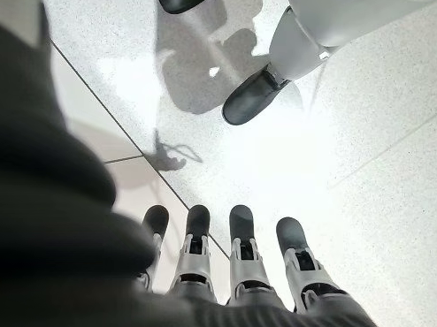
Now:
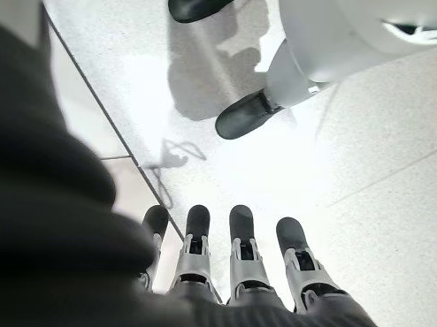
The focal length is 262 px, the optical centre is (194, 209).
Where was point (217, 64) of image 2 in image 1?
[215, 50]
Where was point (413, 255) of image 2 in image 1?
out of view
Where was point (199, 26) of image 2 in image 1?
[192, 14]
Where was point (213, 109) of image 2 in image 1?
[218, 96]
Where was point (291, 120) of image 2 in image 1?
[297, 95]
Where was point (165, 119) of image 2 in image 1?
[171, 114]
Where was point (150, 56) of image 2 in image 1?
[148, 52]
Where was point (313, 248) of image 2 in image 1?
[337, 221]
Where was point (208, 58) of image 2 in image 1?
[205, 45]
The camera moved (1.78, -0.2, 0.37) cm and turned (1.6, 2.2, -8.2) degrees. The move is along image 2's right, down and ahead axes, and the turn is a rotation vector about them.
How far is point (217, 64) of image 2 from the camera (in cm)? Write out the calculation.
In image 1: (215, 50)
Lens distortion: small
Without the rotation = (215, 50) rotated by (-1.6, -2.2, 8.2) degrees = (226, 64)
Disparity in x = 226 - 217 = 9 px, too small to triangulate
Depth ≈ 49.3 cm
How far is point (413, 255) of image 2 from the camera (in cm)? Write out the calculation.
In image 1: out of view, so can't triangulate
Depth ≈ 51.8 cm
